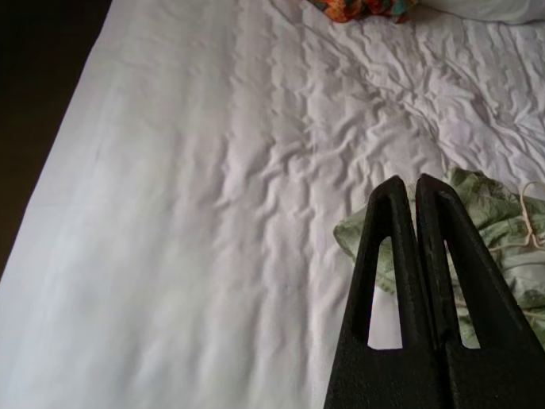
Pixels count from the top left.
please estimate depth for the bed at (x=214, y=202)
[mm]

739 millimeters.

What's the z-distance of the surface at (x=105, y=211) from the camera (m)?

I'd say 0.704 meters.

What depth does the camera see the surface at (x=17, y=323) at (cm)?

Somewhere near 59.9 centimeters.

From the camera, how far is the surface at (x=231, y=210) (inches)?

The camera is 28.9 inches from the surface at (x=231, y=210).

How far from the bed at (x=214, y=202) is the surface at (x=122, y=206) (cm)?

Around 11.8 centimeters.

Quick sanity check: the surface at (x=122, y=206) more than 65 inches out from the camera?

no

